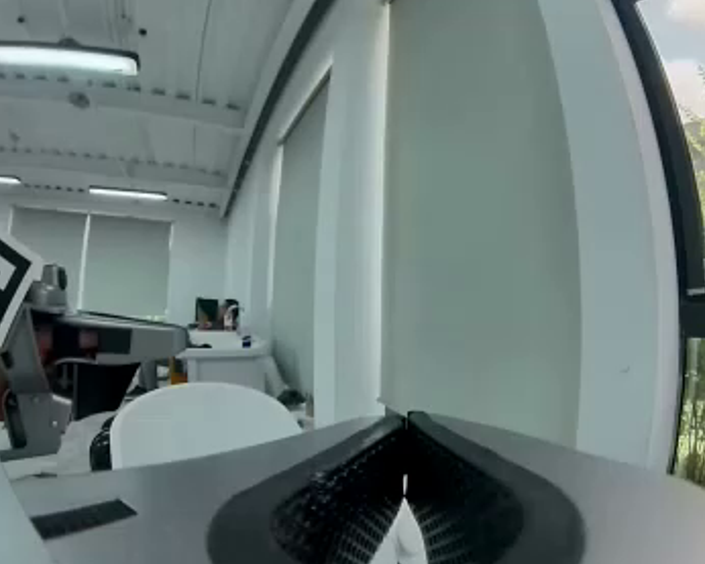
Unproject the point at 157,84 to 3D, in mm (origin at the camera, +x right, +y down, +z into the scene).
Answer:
(-2218, -2105, 2796)

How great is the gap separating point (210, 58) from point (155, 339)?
10.957 ft

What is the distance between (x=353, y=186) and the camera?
1.238 metres

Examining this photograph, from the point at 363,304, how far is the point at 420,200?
0.469 meters

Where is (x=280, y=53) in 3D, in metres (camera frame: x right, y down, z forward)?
(-0.656, -1.866, 2.175)

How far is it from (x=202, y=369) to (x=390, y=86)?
2.022 meters

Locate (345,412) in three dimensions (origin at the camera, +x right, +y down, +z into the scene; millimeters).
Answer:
(-36, 523, 1202)

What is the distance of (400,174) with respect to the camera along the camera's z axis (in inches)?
45.29

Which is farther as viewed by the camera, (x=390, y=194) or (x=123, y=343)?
(x=390, y=194)

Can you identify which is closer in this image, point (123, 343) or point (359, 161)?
point (123, 343)

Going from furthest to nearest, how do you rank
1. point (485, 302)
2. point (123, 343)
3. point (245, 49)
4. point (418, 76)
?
1. point (245, 49)
2. point (418, 76)
3. point (485, 302)
4. point (123, 343)

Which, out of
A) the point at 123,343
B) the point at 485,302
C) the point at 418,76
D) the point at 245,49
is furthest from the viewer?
the point at 245,49

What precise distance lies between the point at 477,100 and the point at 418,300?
2.198 ft

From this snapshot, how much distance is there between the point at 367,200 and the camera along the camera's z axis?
4.104ft

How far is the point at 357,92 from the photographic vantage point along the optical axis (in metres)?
1.273

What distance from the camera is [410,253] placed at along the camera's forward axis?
3.518ft

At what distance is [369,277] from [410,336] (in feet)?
1.006

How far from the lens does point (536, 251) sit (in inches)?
23.82

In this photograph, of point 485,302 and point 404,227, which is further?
point 404,227

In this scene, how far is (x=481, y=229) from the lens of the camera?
2.508 ft

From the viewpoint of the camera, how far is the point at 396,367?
113.8cm

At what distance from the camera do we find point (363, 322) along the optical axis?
4.037ft

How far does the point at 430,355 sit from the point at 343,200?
693 millimetres
